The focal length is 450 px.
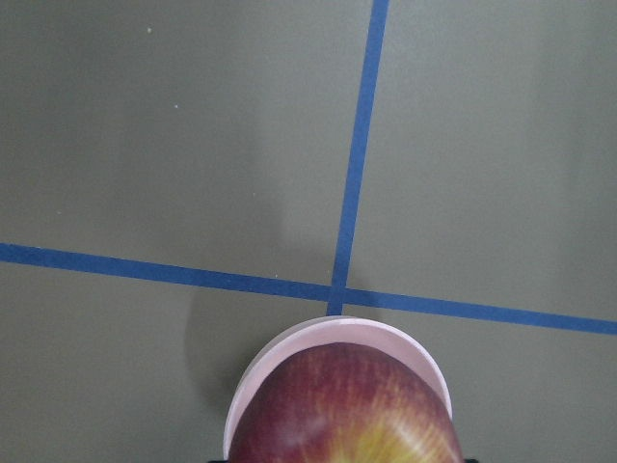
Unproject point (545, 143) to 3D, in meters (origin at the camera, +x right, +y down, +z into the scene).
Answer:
(0.135, -0.052, 0.256)

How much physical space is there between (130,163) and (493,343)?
223 millimetres

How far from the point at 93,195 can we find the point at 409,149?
161 mm

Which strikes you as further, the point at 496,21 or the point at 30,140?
the point at 496,21

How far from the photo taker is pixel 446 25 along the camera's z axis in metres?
0.237

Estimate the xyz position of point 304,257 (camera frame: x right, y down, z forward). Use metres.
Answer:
(-0.002, 0.012, 0.236)

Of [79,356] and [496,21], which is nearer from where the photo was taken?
[79,356]

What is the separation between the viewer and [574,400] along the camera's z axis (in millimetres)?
279

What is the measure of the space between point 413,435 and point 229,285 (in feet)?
0.388

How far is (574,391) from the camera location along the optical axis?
278 mm

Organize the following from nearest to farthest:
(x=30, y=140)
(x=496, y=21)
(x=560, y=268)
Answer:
(x=30, y=140) → (x=496, y=21) → (x=560, y=268)

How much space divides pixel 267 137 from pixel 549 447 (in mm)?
256

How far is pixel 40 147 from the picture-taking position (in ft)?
0.679

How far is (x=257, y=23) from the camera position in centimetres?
21.9

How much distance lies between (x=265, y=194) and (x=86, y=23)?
0.113 meters

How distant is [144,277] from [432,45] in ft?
0.626

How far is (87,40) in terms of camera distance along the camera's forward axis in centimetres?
20.6

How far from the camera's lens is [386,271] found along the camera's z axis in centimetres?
24.6

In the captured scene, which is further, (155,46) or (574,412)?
(574,412)

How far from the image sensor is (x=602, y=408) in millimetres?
284

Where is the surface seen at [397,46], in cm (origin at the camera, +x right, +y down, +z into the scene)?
(4.6, -9.7, 23.3)

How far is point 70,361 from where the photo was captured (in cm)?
22.0

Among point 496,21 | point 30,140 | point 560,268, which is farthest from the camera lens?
point 560,268
